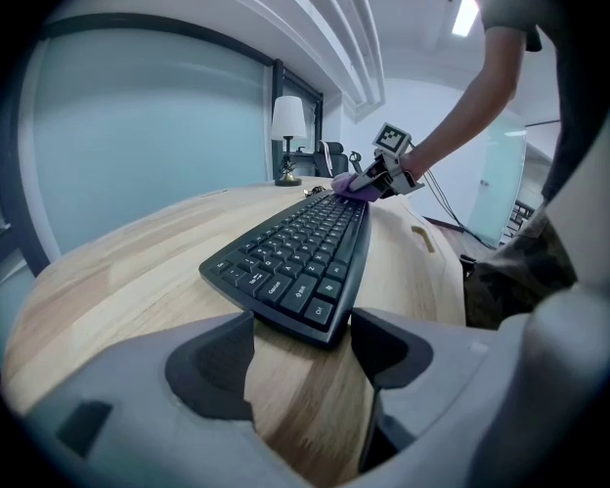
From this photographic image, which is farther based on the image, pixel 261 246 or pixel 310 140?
pixel 310 140

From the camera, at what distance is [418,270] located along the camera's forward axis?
16.1 cm

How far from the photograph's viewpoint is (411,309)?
11.5 cm

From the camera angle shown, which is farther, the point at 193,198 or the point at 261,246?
the point at 193,198

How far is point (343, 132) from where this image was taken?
1.688 metres

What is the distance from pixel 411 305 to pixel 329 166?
5.764 ft

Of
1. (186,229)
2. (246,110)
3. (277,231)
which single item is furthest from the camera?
(246,110)

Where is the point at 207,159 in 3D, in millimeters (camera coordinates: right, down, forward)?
(-600, -519, 740)

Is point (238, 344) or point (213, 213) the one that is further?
point (213, 213)

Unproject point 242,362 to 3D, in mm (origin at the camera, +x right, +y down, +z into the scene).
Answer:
(-34, 67, 67)

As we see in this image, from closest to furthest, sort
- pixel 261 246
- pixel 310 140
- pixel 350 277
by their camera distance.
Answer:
1. pixel 350 277
2. pixel 261 246
3. pixel 310 140

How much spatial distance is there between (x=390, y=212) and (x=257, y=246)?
35.3 cm

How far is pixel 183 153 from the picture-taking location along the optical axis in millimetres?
599

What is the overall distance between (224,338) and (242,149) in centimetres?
122.5

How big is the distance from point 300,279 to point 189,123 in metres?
1.042

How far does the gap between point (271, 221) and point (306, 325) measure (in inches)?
6.13

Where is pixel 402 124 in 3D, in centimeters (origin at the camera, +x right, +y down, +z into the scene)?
(160.2, -194.1, 176.6)

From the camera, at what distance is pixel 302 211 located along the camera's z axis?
20.6cm

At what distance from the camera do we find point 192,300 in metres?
0.114

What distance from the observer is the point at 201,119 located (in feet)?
1.969

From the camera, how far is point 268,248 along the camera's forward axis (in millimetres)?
154

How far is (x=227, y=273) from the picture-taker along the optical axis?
0.121 metres

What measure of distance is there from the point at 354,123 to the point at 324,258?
9.747ft
